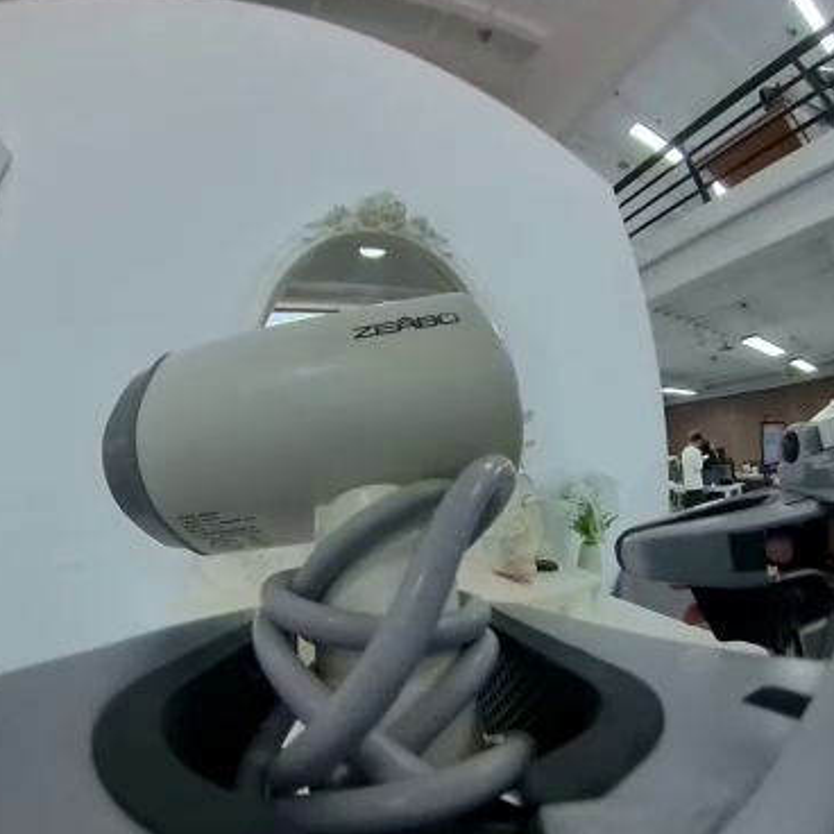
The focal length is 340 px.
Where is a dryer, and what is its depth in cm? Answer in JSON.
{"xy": [313, 424], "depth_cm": 9.5}
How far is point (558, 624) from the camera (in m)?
0.084
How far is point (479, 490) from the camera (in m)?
0.084
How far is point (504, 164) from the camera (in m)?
0.788
